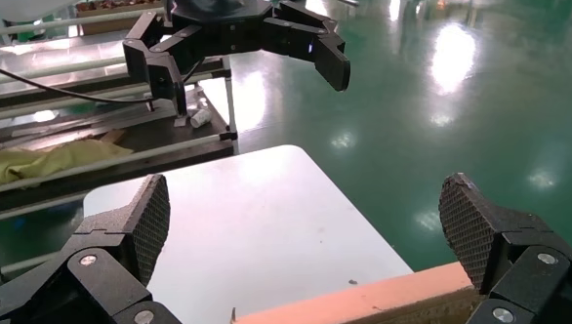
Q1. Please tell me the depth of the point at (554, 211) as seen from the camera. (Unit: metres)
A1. 2.117 metres from the camera.

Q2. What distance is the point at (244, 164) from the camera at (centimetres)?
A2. Approximately 107.5 centimetres.

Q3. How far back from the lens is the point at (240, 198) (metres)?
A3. It's 0.957 metres away.

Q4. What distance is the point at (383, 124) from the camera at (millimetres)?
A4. About 2873 millimetres.

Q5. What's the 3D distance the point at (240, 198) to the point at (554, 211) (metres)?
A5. Looks like 1.846 metres.

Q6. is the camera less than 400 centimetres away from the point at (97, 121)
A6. yes

